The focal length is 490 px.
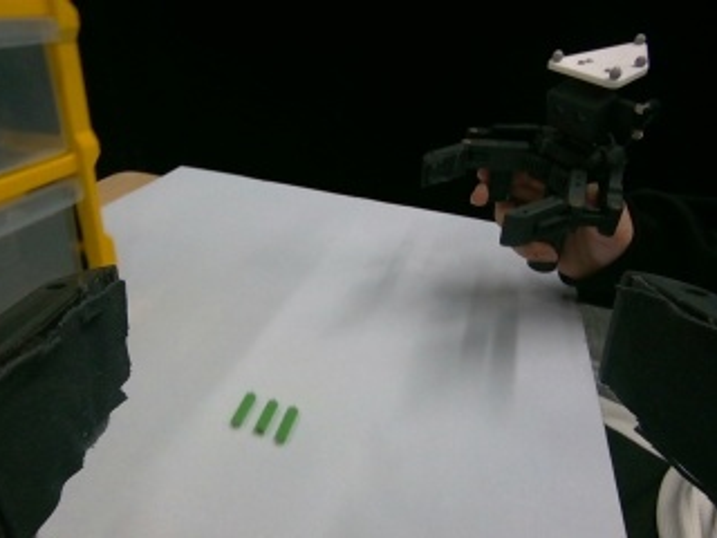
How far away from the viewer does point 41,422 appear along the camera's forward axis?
0.063 m

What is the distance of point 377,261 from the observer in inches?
18.69

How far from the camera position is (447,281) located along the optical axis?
0.455 m

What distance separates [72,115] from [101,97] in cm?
62.8

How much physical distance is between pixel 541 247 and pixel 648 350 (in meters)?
0.317

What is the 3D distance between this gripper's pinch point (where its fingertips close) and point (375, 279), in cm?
33.1

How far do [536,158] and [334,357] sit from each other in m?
0.204

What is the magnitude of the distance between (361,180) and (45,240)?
1.997ft

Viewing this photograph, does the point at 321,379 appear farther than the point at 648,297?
Yes

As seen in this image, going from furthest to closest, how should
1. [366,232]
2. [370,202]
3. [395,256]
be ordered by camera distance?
[370,202]
[366,232]
[395,256]

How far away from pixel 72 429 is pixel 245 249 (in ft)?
1.312

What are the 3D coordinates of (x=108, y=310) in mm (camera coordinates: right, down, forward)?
(-44, 7, 81)

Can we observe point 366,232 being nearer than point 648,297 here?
No

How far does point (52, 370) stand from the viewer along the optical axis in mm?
66

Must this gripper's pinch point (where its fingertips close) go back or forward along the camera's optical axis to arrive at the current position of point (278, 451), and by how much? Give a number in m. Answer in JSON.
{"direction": "forward", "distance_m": 0.155}

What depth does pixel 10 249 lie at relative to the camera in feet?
0.920

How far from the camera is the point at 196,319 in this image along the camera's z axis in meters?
0.362

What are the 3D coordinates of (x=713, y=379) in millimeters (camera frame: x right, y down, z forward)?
(49, 15, 71)

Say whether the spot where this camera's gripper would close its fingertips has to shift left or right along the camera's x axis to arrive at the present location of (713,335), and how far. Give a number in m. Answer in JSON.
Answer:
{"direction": "right", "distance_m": 0.049}

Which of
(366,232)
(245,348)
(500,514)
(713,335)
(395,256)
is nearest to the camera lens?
(713,335)

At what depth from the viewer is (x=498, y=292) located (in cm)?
44.6

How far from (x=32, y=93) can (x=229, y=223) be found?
253 mm

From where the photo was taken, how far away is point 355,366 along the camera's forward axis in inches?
13.31

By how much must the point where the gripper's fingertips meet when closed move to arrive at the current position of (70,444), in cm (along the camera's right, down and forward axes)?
(-4.5, 2.0, -4.3)

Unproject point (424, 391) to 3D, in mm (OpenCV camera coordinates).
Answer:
(43, 81, 326)

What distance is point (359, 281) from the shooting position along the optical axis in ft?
1.437
